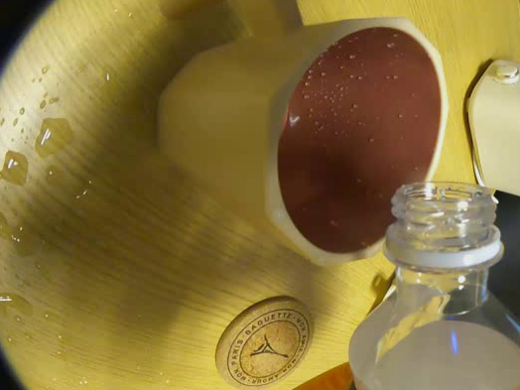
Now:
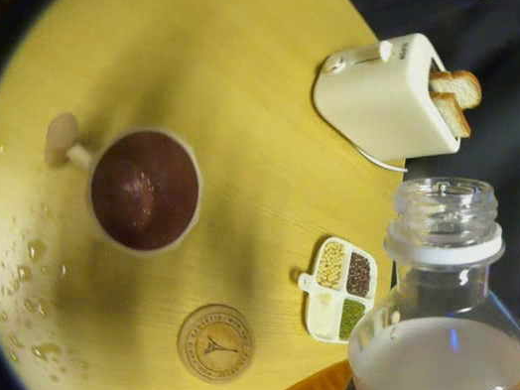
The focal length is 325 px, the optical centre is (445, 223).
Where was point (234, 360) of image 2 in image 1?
[279, 366]
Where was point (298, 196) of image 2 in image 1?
hidden
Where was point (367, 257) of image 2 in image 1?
hidden
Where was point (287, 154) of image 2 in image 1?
hidden
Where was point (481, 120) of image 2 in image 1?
out of view
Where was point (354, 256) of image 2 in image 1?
hidden
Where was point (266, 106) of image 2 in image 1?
hidden
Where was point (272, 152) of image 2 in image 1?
hidden
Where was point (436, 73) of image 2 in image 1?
out of view
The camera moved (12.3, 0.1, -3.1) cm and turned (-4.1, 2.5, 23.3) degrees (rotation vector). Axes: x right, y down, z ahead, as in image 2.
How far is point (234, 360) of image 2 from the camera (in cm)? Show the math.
In image 1: (279, 366)
Lens distortion: too large to triangulate
Estimated depth ≈ 23.5 cm
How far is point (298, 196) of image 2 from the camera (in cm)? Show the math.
In image 1: hidden, so can't triangulate
Estimated depth ≈ 38.4 cm
